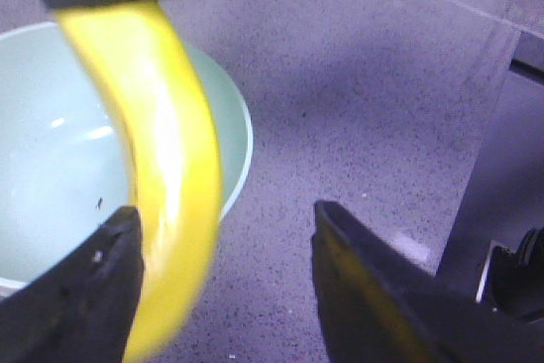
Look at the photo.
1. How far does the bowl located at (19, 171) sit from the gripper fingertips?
26.8 cm
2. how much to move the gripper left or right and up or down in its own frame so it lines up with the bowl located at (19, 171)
14.1 cm left, then 8.0 cm down
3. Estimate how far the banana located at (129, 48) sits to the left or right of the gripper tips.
3.1 cm left
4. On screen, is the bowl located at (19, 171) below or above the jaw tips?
above
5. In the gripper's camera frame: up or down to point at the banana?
up
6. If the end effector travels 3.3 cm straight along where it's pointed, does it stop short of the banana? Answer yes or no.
yes
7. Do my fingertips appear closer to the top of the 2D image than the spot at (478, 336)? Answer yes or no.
yes
